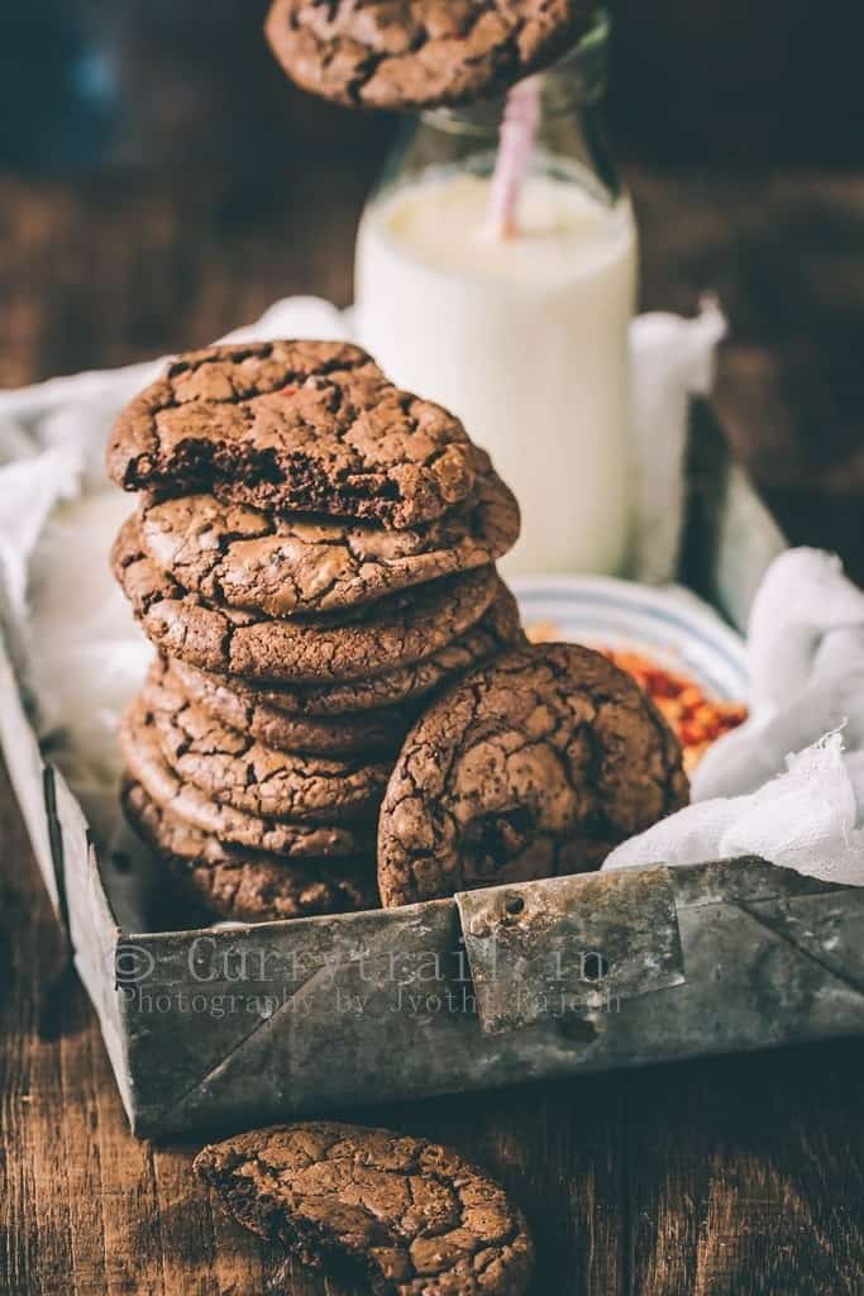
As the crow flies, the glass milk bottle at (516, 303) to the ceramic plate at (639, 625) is 8.8 centimeters.
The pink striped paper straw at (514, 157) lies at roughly 72.0 centimeters from the camera.
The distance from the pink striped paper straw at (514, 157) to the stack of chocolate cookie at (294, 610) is 16.7 centimeters.
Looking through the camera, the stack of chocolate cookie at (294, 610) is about 60.5 centimeters away.
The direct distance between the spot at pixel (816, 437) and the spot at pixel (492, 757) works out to 27.8 centimeters.
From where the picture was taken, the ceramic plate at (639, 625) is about 75.5 centimeters away.
